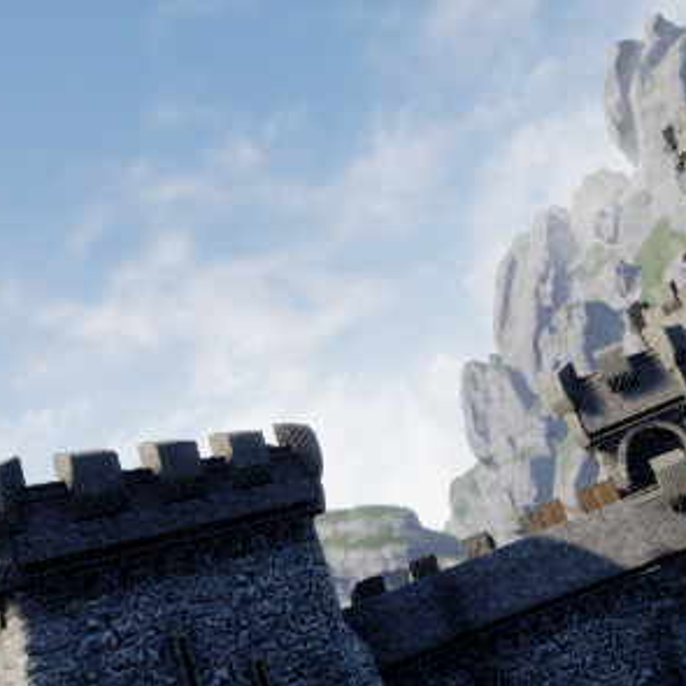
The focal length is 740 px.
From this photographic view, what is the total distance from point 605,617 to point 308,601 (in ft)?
38.8

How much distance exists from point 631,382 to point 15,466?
24.5 m

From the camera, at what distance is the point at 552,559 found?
2870cm

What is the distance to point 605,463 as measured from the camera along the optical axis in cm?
3294

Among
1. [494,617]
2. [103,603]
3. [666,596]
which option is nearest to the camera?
[103,603]

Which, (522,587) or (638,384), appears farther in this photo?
(638,384)

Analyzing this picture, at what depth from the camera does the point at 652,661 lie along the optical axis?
26.9 meters

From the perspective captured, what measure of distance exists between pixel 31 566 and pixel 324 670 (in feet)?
31.9

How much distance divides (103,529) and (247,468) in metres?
4.89

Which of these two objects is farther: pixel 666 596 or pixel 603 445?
pixel 603 445

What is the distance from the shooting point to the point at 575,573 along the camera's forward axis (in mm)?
28242

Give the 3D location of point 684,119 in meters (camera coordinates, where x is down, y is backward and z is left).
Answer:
(-18.99, -59.84, -29.35)

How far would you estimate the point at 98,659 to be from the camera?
847 inches

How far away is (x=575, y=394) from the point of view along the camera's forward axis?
33.5 m

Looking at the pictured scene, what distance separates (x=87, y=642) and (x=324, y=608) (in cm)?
775

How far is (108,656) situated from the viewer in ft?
71.1

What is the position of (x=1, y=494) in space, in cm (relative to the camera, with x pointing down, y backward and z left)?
(403, -2127, 876)

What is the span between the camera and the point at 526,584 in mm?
28905

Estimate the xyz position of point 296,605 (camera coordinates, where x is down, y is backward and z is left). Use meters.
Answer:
(8.86, -25.42, 1.34)

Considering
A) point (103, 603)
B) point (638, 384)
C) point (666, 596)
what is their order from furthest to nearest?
point (638, 384), point (666, 596), point (103, 603)

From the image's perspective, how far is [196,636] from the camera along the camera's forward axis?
76.1 ft

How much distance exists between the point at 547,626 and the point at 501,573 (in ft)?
9.09
